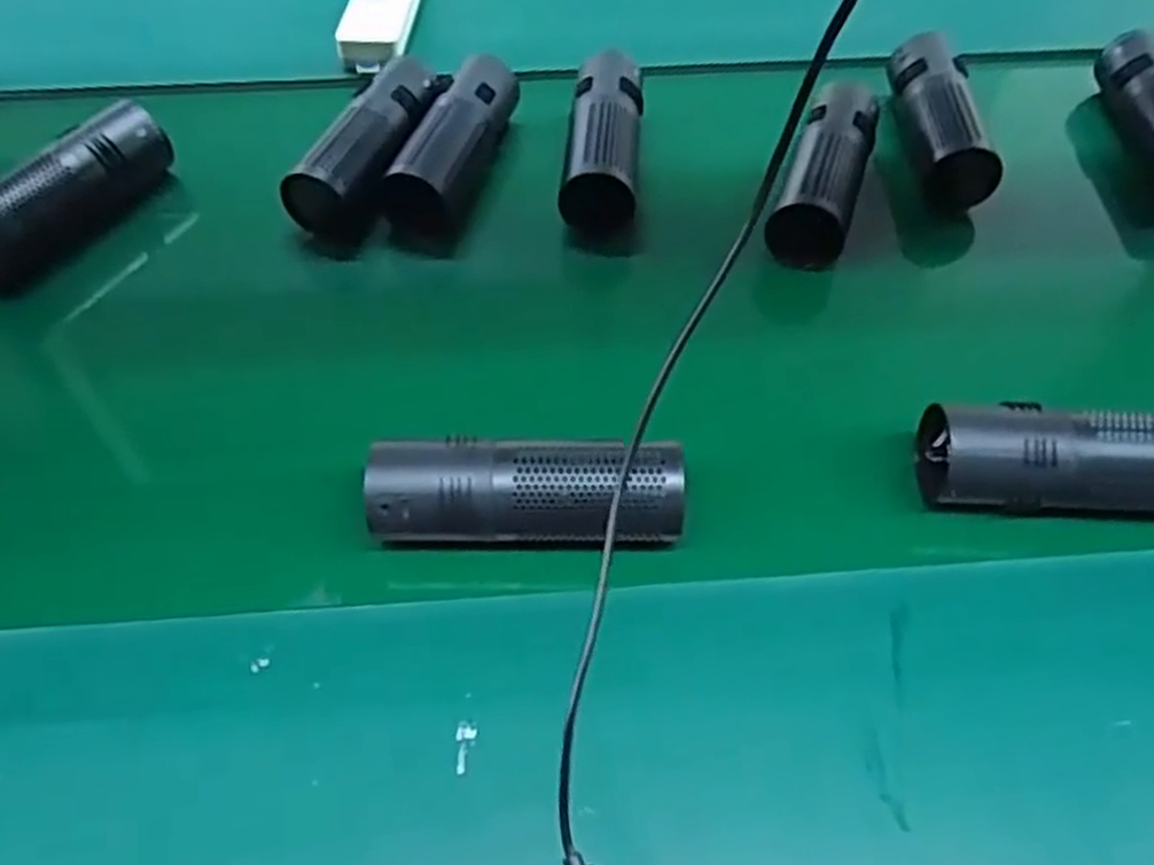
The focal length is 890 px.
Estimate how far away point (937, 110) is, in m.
0.68
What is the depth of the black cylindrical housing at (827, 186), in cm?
66.3
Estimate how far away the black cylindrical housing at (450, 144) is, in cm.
67.8
